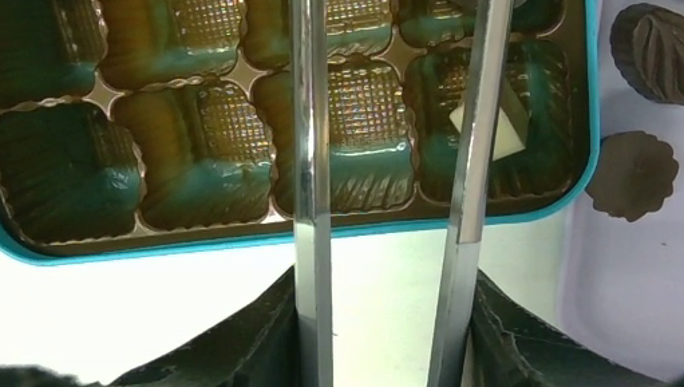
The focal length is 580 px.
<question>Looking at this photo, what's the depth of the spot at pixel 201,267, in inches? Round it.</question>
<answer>10 inches</answer>
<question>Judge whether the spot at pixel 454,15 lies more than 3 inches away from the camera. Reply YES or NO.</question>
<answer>YES</answer>
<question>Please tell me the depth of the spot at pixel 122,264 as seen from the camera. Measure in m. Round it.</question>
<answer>0.25 meters</answer>
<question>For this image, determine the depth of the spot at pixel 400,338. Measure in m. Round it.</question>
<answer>0.24 meters</answer>
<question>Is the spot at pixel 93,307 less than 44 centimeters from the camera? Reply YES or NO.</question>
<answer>YES</answer>
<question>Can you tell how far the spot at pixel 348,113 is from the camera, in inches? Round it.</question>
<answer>8 inches</answer>
